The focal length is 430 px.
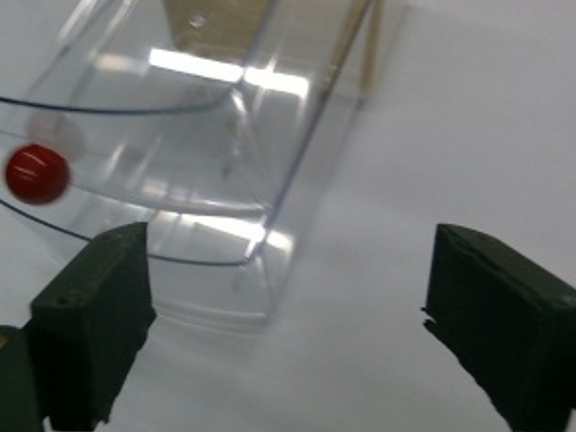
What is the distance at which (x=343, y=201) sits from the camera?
217 millimetres

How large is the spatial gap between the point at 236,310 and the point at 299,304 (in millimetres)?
27

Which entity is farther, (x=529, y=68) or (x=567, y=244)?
(x=529, y=68)

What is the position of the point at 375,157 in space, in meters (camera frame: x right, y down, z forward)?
(0.046, -0.031, 0.235)

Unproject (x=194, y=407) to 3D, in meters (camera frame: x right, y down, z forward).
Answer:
(-0.035, 0.072, 0.159)

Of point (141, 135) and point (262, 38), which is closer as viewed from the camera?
point (141, 135)

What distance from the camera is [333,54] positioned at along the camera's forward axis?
0.297 meters

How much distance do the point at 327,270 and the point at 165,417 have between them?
0.293 ft

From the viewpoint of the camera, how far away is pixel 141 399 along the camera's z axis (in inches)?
6.34

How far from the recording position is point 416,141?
241mm

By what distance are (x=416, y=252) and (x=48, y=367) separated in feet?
0.536

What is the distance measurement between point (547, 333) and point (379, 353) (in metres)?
0.107

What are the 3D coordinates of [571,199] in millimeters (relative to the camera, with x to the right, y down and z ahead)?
(133, -8, 212)

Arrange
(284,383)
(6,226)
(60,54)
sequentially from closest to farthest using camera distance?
(284,383) < (6,226) < (60,54)

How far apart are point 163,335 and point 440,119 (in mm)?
189

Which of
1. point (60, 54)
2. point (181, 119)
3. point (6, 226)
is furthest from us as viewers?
point (60, 54)

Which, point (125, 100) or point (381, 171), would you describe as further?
point (125, 100)

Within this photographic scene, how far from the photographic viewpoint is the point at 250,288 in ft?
0.623

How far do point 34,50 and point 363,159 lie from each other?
27.8cm

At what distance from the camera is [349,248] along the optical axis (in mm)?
200

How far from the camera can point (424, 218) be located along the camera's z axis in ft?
0.683

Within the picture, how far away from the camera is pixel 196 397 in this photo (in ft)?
0.529

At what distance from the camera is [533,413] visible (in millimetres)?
73
